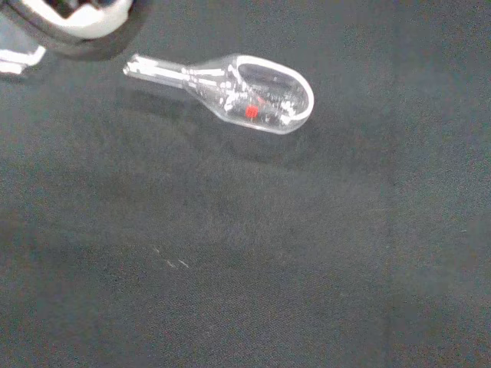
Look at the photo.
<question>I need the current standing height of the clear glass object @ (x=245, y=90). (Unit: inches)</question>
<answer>Its top is 1.1 inches up.</answer>
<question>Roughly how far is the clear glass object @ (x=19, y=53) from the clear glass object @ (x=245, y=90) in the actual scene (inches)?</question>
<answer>Around 5.5 inches.</answer>
